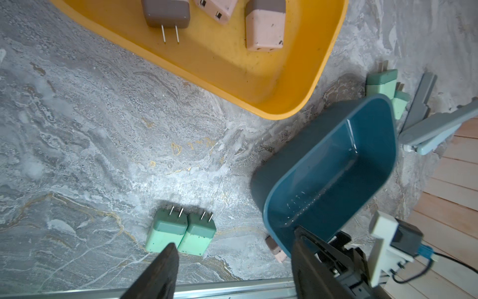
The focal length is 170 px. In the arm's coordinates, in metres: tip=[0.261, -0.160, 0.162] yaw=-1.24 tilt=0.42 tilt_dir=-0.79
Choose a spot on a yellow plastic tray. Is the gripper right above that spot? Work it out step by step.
Yellow plastic tray: at (268, 82)
Spot straight below the gripper: (194, 160)
Error right in the picture: about 0.102 m
Error up in the picture: about 0.095 m
Picture right, in the arm's axes = (cos(yaw), sin(yaw)) = (cos(-1.24), sin(-1.24)) = (0.325, -0.946)
Picture up, in the arm's axes = (-sin(yaw), cos(yaw)) = (0.946, 0.325)
Move = error right * picture right + error up * picture up = 0.102 * (0.325, -0.946) + 0.095 * (0.946, 0.325) = (0.123, -0.066) m
Goal = tip + move = (0.261, -0.160) + (0.123, -0.066) = (0.384, -0.226) m
Distance to move = sqrt(0.123^2 + (-0.066)^2) = 0.140 m
Lined up (within 0.02 m)? 0.140 >= 0.02, so no
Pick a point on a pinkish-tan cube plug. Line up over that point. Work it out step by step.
Pinkish-tan cube plug: at (264, 11)
Spot straight below the gripper: (194, 160)
Error right in the picture: about 0.079 m
Error up in the picture: about 0.159 m
Picture right, in the arm's axes = (cos(yaw), sin(yaw)) = (cos(-1.24), sin(-1.24)) = (0.325, -0.946)
Picture up, in the arm's axes = (-sin(yaw), cos(yaw)) = (0.946, 0.325)
Move = error right * picture right + error up * picture up = 0.079 * (0.325, -0.946) + 0.159 * (0.946, 0.325) = (0.176, -0.023) m
Goal = tip + move = (0.261, -0.160) + (0.176, -0.023) = (0.437, -0.183) m
Distance to move = sqrt(0.176^2 + (-0.023)^2) = 0.177 m
Lined up before moving (within 0.02 m)? 0.177 >= 0.02, so no
